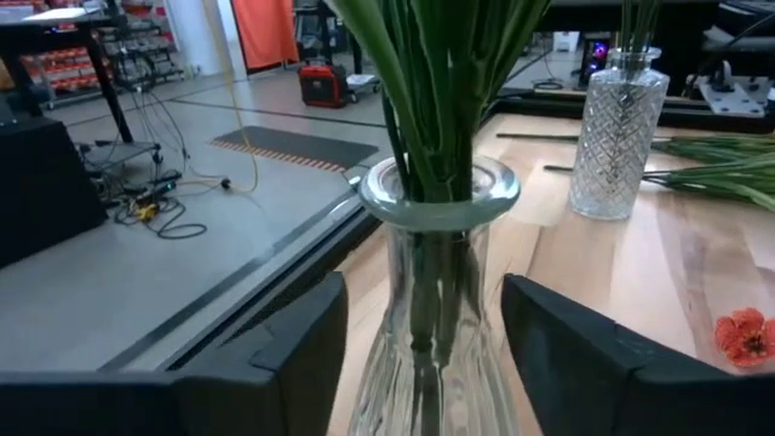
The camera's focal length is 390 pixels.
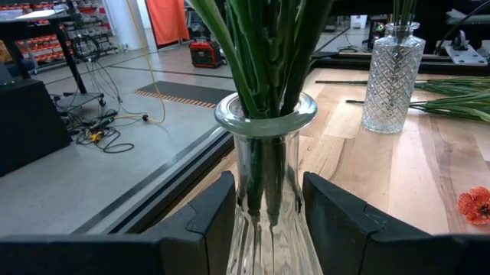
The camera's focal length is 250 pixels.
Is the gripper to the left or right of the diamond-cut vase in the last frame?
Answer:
left
